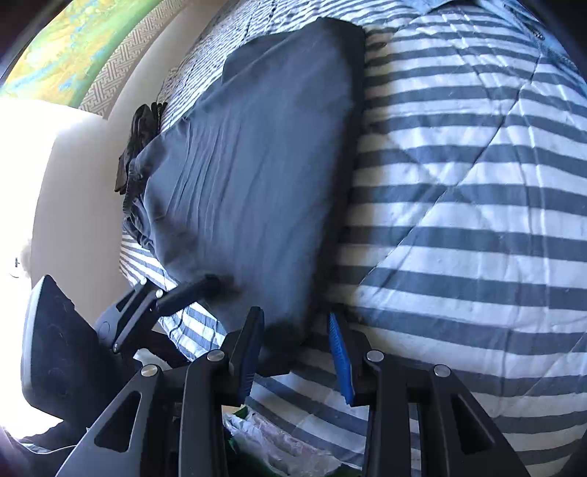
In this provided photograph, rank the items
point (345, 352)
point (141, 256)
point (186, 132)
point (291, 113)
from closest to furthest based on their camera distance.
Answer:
point (345, 352), point (291, 113), point (186, 132), point (141, 256)

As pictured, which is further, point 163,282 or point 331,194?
point 163,282

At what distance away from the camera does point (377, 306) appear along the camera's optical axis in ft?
0.327

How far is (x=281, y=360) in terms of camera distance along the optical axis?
0.125 meters

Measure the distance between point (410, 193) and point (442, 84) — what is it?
0.072m

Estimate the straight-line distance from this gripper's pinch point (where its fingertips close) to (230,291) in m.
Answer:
0.053

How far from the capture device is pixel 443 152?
0.271 ft

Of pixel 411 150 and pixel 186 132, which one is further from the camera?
pixel 186 132

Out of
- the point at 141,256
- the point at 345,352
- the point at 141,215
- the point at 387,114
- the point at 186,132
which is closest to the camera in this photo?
the point at 345,352

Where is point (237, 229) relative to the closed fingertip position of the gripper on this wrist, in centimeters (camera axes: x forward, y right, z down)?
(2.9, -4.2, -5.3)

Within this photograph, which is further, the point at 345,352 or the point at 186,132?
the point at 186,132

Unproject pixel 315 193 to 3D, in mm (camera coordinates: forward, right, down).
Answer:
(116, 11, -31)

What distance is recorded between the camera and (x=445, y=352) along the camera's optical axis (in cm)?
7.5

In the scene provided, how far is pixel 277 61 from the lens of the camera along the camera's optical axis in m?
0.139

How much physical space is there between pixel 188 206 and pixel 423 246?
0.700ft

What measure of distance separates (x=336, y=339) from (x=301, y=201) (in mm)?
74

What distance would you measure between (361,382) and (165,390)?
71 millimetres

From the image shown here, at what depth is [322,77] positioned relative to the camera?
0.113 m

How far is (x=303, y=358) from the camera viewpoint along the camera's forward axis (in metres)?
0.123

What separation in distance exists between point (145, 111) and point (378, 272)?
685 mm

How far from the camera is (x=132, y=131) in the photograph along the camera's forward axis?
41.8cm

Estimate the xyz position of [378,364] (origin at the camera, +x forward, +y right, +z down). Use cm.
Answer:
(7.0, 3.0, 4.0)

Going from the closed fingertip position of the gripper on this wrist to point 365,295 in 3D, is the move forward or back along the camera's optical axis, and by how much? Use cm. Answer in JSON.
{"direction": "back", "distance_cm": 2.5}

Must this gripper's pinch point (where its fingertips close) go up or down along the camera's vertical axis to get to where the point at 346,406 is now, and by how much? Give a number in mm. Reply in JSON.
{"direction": "down", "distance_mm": 47}

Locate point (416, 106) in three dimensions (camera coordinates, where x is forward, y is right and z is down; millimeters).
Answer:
(90, 66, -79)

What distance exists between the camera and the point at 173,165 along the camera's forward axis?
0.255 metres

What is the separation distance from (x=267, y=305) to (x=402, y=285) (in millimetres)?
79
